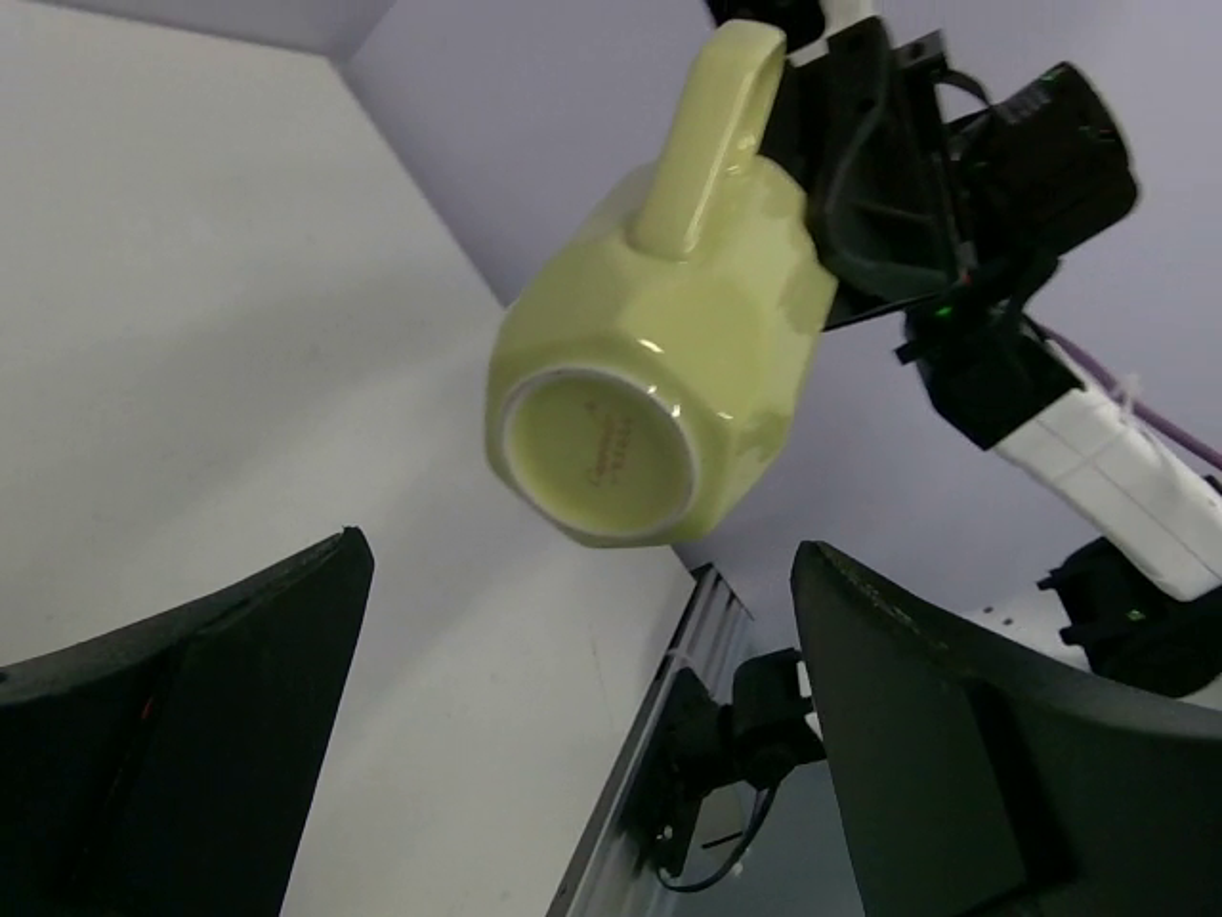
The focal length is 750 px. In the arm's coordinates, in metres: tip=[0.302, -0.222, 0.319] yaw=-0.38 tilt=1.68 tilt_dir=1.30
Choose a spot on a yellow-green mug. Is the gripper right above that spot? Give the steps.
Yellow-green mug: pixel (652, 358)
Where the gripper would land: (9, 904)
Gap right in the image ≈ -0.011 m (as if seen from straight overhead; perspective puts the point's pixel right of the landing spot)
Gap up in the image ≈ 0.026 m
Image right, in the arm's axes = (cos(yaw), sin(yaw)) = (cos(-0.38), sin(-0.38)) = (0.929, -0.371)
Image up, in the arm's axes = (-sin(yaw), cos(yaw)) = (0.371, 0.929)
Move = gap right × image right + gap up × image up = -0.011 × (0.929, -0.371) + 0.026 × (0.371, 0.929) = (-0.001, 0.028) m
Target = tip + move = (0.302, -0.222) + (-0.001, 0.028) = (0.301, -0.194) m
Distance to move = √((-0.001)² + 0.028²) = 0.028 m
Lined up (within 0.02 m)? 0.028 ≥ 0.02, so no
